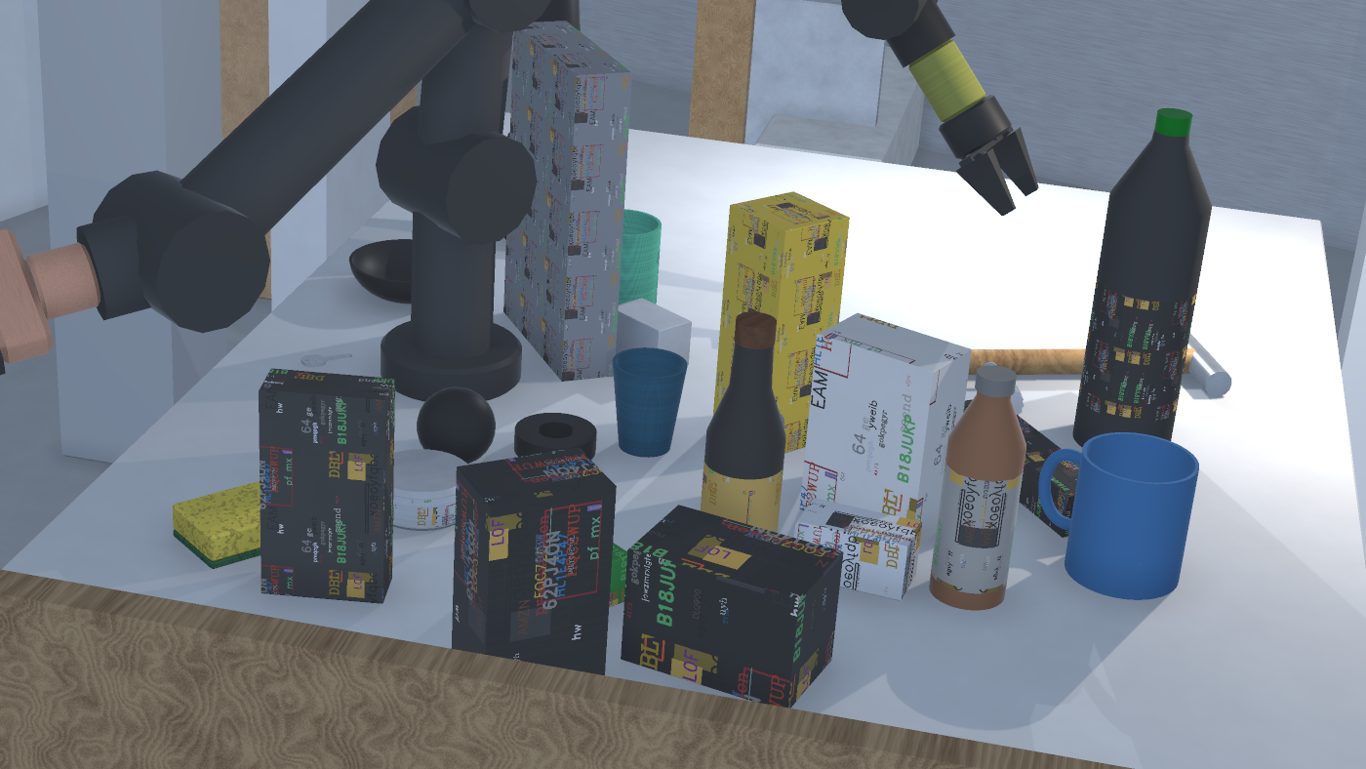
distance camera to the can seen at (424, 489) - 1.77 meters.
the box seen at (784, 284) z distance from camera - 1.87 meters.
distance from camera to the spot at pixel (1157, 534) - 1.73 meters.
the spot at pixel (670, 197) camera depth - 2.54 meters.
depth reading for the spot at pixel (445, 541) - 1.77 meters.
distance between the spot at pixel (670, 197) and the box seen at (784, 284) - 0.69 meters.
